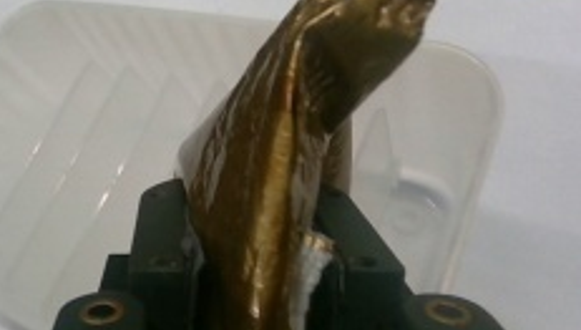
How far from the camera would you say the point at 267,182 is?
0.253ft

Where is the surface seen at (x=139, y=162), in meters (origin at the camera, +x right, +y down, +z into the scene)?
(-0.070, -0.001, 0.245)

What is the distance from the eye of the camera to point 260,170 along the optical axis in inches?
3.08

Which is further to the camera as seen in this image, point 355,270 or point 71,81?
point 71,81

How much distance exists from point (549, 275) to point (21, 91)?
0.867 ft

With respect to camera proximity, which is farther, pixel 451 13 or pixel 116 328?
pixel 451 13

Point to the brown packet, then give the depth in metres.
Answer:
(277, 167), 0.078 metres

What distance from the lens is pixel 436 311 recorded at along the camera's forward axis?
0.08m

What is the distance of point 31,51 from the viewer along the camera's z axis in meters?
0.28

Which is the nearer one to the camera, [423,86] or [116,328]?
[116,328]

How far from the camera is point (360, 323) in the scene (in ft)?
0.26

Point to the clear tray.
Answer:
[38, 182]

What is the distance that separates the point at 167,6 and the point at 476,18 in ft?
0.65

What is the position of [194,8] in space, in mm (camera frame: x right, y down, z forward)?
(-65, -105, 370)

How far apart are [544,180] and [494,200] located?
22mm

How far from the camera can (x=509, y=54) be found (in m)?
0.29

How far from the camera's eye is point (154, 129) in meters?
0.25

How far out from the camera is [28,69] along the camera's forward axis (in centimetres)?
27.8

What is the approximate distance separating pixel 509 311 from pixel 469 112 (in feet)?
0.29
